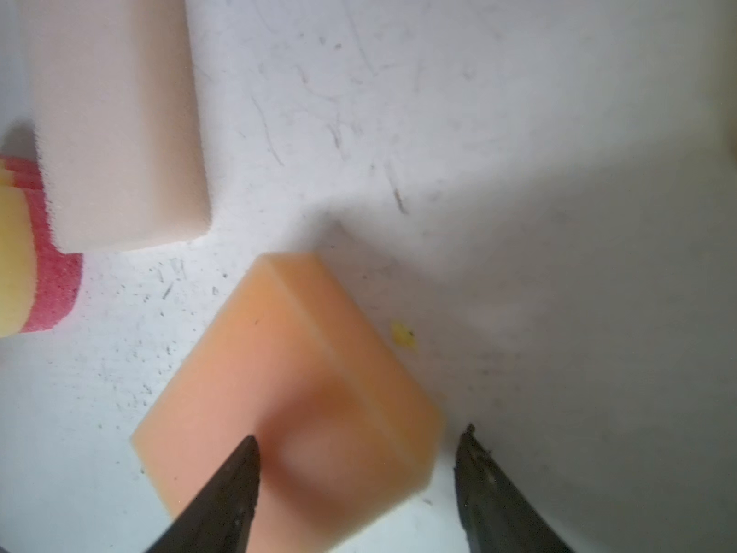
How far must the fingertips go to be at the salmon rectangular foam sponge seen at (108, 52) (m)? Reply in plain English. From the end effector fingertips to the salmon rectangular foam sponge seen at (108, 52) it is 0.157 metres.
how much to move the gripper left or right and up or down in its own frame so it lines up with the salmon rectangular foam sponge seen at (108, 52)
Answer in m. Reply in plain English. The alignment correction needed for the salmon rectangular foam sponge seen at (108, 52) in the end effector's frame is 0.090 metres to the left and 0.104 metres up.
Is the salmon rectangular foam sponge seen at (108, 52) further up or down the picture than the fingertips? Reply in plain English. The salmon rectangular foam sponge seen at (108, 52) is further up in the picture.
